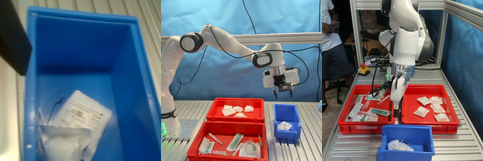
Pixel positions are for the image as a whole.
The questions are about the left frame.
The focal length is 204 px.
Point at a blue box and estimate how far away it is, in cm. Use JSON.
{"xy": [137, 84], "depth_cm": 27.4}
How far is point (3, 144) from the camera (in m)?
0.29
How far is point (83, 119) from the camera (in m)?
0.30
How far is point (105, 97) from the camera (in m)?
0.37
